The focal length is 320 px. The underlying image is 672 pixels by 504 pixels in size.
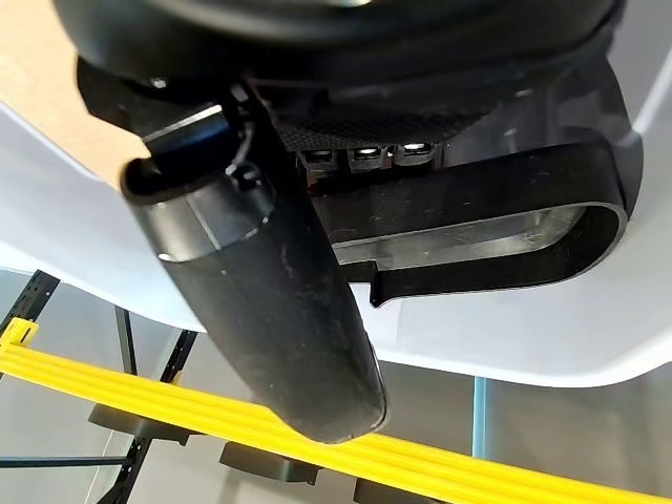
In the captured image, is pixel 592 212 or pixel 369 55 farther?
pixel 592 212

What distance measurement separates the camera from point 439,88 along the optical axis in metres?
0.062

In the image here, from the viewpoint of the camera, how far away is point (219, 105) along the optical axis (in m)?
0.052

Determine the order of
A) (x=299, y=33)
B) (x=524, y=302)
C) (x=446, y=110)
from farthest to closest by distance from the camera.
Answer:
1. (x=524, y=302)
2. (x=446, y=110)
3. (x=299, y=33)

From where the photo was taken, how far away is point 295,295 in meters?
0.059

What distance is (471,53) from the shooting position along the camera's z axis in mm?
53

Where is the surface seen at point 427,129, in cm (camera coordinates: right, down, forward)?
(2.4, -3.4, 8.3)

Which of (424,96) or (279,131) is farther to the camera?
(279,131)

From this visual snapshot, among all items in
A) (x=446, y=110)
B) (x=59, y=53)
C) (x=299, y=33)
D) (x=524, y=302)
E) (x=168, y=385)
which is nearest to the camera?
(x=299, y=33)

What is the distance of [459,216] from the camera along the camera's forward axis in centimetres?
16.5

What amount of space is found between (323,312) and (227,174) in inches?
1.21

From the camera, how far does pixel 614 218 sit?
0.556 feet

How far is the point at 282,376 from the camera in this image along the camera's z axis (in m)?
0.065

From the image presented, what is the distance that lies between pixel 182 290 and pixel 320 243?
2.7cm

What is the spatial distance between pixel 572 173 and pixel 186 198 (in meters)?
0.173

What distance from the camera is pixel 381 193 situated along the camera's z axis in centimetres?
17.7

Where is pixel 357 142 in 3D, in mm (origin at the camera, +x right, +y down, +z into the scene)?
(7, -36, 96)

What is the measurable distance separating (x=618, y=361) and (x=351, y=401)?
0.214 metres

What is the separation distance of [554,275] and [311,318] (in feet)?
0.690

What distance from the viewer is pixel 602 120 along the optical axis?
0.533 feet

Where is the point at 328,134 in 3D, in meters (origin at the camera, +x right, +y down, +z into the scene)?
(-0.002, -0.036, 0.091)

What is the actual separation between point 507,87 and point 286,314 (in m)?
0.060

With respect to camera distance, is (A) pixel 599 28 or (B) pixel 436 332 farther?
(B) pixel 436 332
